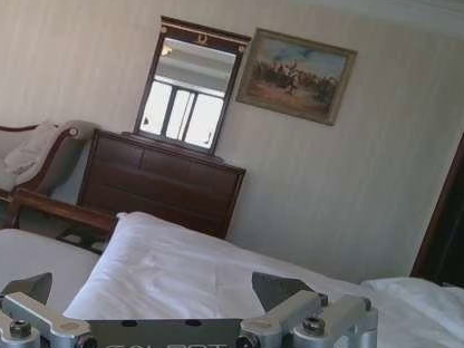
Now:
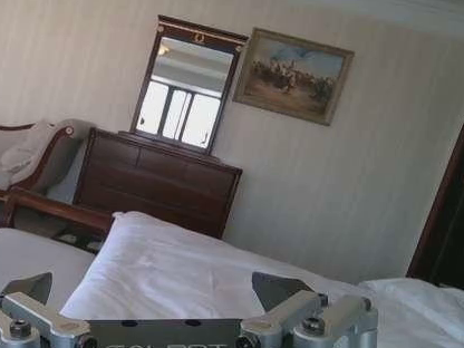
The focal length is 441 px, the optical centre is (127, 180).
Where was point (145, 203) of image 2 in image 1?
[149, 203]
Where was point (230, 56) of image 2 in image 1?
[233, 56]
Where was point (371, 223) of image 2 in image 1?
[375, 223]
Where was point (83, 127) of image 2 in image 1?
[86, 128]
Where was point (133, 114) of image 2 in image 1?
[136, 115]
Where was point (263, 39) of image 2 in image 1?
[266, 39]
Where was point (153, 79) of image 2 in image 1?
[156, 80]
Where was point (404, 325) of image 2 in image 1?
[406, 324]
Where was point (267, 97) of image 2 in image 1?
[270, 97]
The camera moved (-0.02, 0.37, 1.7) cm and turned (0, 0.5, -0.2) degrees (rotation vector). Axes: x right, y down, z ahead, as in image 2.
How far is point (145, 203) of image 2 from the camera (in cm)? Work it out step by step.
In image 1: (149, 203)
Lens distortion: small
With the camera's turn undone = (149, 203) rotated by (0, -0.5, 0.2) degrees = (145, 203)
Disparity in x = 145 - 145 = 0 px, too small to triangulate
Depth by eye ≈ 330.4 cm
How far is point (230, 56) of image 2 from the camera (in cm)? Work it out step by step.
In image 1: (233, 56)
Lens distortion: small
With the camera's turn undone = (233, 56) rotated by (0, -0.5, 0.2) degrees = (229, 57)
Disparity in x = 229 - 230 = -1 px, too small to triangulate
Depth by eye ≈ 355.3 cm
